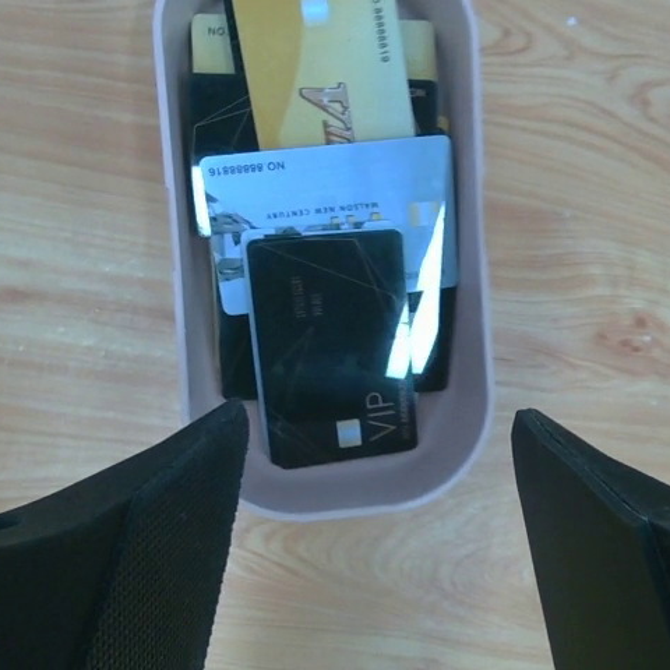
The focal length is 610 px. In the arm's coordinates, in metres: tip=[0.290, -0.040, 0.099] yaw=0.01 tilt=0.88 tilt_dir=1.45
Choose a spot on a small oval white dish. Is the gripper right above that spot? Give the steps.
Small oval white dish: pixel (339, 494)
Spot straight below the gripper: (351, 390)
Gap right in the image ≈ -0.003 m
Gap up in the image ≈ -0.038 m
Image right, in the arm's axes = (cos(yaw), sin(yaw)) = (cos(0.01), sin(0.01)) = (1.000, 0.010)
Image up, in the arm's axes = (-sin(yaw), cos(yaw)) = (-0.010, 1.000)
Move = gap right * image right + gap up * image up = -0.003 * (1.000, 0.010) + (-0.038) * (-0.010, 1.000) = (-0.003, -0.038) m
New position = tip + move = (0.290, -0.040) + (-0.003, -0.038) = (0.287, -0.078) m
Length of the move = sqrt((-0.003)^2 + (-0.038)^2) = 0.038 m
Lined up (within 0.02 m)? 0.038 >= 0.02, so no
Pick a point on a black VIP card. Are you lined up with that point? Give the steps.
Black VIP card: pixel (332, 351)
Spot straight below the gripper: (351, 390)
Gap right in the image ≈ -0.007 m
Gap up in the image ≈ 0.014 m
Image right, in the arm's axes = (cos(yaw), sin(yaw)) = (cos(0.01), sin(0.01)) = (1.000, 0.010)
Image up, in the arm's axes = (-sin(yaw), cos(yaw)) = (-0.010, 1.000)
Move = gap right * image right + gap up * image up = -0.007 * (1.000, 0.010) + 0.014 * (-0.010, 1.000) = (-0.007, 0.014) m
New position = tip + move = (0.290, -0.040) + (-0.007, 0.014) = (0.283, -0.026) m
Length of the move = sqrt((-0.007)^2 + 0.014^2) = 0.016 m
Lined up (within 0.02 m)? 0.016 < 0.02, so yes
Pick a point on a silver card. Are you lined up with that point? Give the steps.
Silver card: pixel (325, 210)
Spot straight below the gripper: (351, 390)
Gap right in the image ≈ -0.010 m
Gap up in the image ≈ 0.063 m
Image right, in the arm's axes = (cos(yaw), sin(yaw)) = (cos(0.01), sin(0.01)) = (1.000, 0.010)
Image up, in the arm's axes = (-sin(yaw), cos(yaw)) = (-0.010, 1.000)
Move = gap right * image right + gap up * image up = -0.010 * (1.000, 0.010) + 0.063 * (-0.010, 1.000) = (-0.011, 0.063) m
New position = tip + move = (0.290, -0.040) + (-0.011, 0.063) = (0.279, 0.023) m
Length of the move = sqrt((-0.011)^2 + 0.063^2) = 0.064 m
Lined up (within 0.02 m)? 0.064 >= 0.02, so no
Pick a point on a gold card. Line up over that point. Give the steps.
Gold card: pixel (318, 71)
Spot straight below the gripper: (351, 390)
Gap right in the image ≈ -0.014 m
Gap up in the image ≈ 0.109 m
Image right, in the arm's axes = (cos(yaw), sin(yaw)) = (cos(0.01), sin(0.01)) = (1.000, 0.010)
Image up, in the arm's axes = (-sin(yaw), cos(yaw)) = (-0.010, 1.000)
Move = gap right * image right + gap up * image up = -0.014 * (1.000, 0.010) + 0.109 * (-0.010, 1.000) = (-0.015, 0.109) m
New position = tip + move = (0.290, -0.040) + (-0.015, 0.109) = (0.275, 0.069) m
Length of the move = sqrt((-0.015)^2 + 0.109^2) = 0.110 m
Lined up before the move (within 0.02 m)? 0.110 >= 0.02, so no
